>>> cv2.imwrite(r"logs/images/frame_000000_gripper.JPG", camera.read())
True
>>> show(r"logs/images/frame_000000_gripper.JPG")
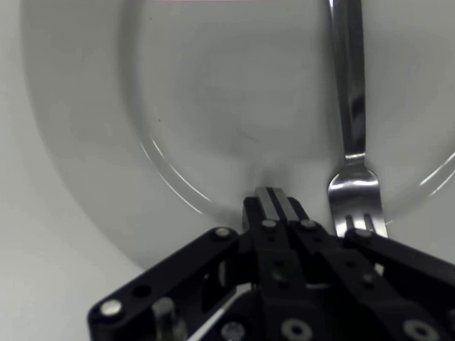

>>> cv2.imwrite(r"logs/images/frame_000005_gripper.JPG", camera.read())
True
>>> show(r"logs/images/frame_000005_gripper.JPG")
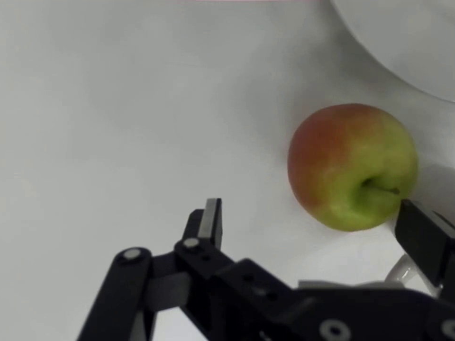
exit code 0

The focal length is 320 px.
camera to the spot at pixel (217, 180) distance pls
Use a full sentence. From where the picture was taken, the spot at pixel (217, 180) is about 0.216 meters away.
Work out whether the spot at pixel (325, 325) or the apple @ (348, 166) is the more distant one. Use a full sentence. In this photo, of the spot at pixel (325, 325) and the apple @ (348, 166), the more distant one is the apple @ (348, 166).
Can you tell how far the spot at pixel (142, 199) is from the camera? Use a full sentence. From the lens, the spot at pixel (142, 199) is about 0.219 meters away.
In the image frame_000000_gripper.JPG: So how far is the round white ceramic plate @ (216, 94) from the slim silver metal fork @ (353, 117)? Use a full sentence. Measured in 3D, the distance from the round white ceramic plate @ (216, 94) to the slim silver metal fork @ (353, 117) is 0.069 meters.
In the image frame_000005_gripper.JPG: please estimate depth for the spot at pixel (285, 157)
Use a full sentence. The camera is separated from the spot at pixel (285, 157) by 0.213 meters.
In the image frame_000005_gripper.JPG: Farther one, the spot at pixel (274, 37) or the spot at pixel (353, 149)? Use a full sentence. Out of the spot at pixel (274, 37) and the spot at pixel (353, 149), the one further from the camera is the spot at pixel (274, 37).
